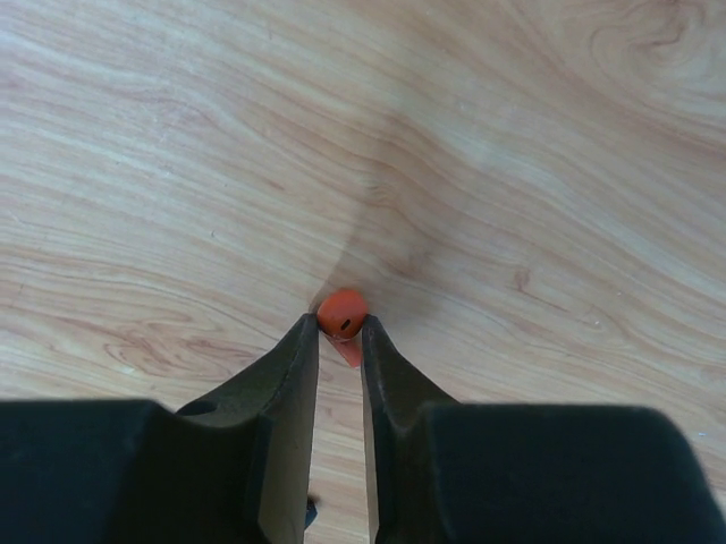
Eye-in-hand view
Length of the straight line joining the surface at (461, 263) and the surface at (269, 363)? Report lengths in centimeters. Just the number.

7.0

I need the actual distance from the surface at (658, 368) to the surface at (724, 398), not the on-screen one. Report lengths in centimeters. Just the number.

3.5

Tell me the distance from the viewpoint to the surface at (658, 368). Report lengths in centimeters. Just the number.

16.4

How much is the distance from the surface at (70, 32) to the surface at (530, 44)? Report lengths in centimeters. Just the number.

11.1

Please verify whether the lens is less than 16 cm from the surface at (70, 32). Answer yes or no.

Yes.

